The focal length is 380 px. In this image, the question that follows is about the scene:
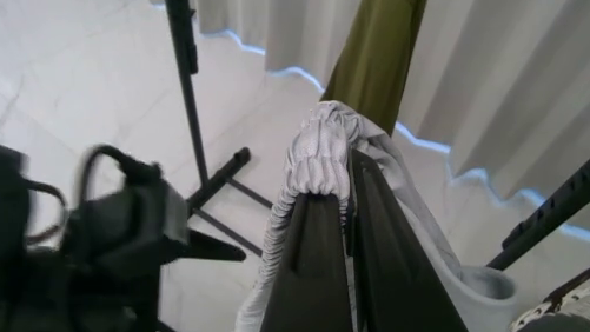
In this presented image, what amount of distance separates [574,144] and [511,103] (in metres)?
0.21

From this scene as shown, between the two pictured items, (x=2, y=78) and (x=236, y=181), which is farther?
(x=2, y=78)

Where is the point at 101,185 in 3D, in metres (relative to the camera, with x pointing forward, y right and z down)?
(1.170, -0.585, 0.059)

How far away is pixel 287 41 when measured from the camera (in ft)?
4.85

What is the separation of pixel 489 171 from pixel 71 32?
68.52 inches

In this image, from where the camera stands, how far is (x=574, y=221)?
1.17 metres

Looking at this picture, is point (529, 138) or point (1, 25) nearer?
point (529, 138)

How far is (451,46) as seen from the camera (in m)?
1.09

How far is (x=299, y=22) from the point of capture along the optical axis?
1422 mm

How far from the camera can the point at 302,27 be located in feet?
4.70

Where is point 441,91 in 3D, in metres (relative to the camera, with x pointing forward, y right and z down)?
(1.208, 0.469, -0.240)

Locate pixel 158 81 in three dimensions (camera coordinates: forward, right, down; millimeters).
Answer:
(1480, -522, -323)

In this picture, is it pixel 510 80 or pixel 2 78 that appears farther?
pixel 2 78

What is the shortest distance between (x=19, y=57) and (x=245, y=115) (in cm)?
92.9

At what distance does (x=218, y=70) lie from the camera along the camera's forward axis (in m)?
1.55

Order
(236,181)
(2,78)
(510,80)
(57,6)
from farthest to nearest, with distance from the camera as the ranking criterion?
(57,6)
(2,78)
(236,181)
(510,80)

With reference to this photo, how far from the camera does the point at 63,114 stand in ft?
4.38

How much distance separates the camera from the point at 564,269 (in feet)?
3.65

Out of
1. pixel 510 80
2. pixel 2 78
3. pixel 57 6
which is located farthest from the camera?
pixel 57 6

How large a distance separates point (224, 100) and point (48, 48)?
0.77 meters

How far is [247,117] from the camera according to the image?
55.09 inches

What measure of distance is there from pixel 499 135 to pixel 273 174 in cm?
71.3

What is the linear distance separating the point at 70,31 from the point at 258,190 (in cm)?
114.1
